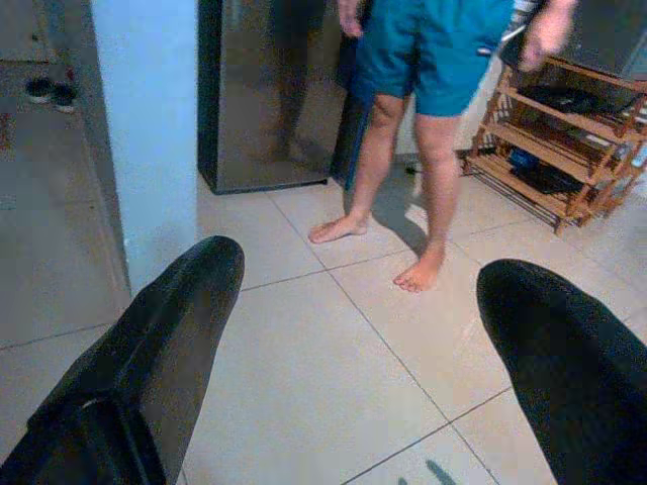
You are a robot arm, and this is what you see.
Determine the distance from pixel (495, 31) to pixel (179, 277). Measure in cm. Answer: It comes to 103.9 centimeters.
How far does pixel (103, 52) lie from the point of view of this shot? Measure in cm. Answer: That's 60.1 centimeters.
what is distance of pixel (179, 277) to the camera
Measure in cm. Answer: It's 8.0 centimeters away.
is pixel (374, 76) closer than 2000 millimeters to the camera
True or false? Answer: true
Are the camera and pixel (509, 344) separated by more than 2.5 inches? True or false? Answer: true
